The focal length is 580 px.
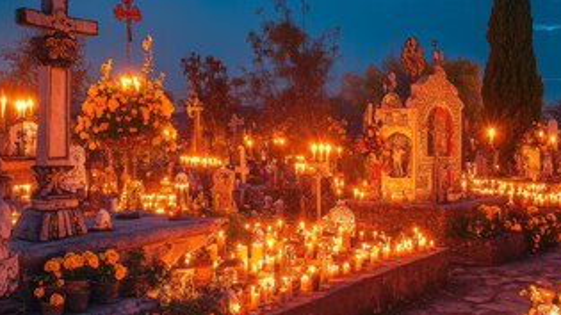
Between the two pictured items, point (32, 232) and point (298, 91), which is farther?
point (298, 91)

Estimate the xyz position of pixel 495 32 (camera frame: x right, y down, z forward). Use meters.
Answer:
(9.37, -5.42, 24.56)

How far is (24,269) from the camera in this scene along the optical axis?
5.56 metres

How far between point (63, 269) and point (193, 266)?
1.77m

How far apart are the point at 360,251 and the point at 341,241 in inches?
26.7

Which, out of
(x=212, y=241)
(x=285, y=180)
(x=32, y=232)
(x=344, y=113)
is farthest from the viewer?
(x=344, y=113)

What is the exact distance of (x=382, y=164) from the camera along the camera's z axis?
13701 millimetres

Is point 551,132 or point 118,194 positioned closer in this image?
point 118,194

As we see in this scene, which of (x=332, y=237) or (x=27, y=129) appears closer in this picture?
(x=332, y=237)

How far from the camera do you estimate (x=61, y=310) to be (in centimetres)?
524

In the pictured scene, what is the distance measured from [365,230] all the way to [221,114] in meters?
24.9

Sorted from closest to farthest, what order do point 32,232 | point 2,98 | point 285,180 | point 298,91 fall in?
point 32,232
point 2,98
point 285,180
point 298,91

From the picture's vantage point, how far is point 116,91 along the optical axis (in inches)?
320

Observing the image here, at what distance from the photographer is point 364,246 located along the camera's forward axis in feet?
30.9

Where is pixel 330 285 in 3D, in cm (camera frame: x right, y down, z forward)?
(67, 169, 762)

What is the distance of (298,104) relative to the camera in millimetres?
35428

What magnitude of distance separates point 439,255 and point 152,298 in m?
5.48

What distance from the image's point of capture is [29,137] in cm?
1610

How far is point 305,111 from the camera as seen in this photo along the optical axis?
116 ft

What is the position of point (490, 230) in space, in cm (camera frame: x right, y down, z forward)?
(435, 151, 1172)

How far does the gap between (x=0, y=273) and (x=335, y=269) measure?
4479 mm

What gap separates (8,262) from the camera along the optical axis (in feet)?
16.2

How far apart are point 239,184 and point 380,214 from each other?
700 centimetres
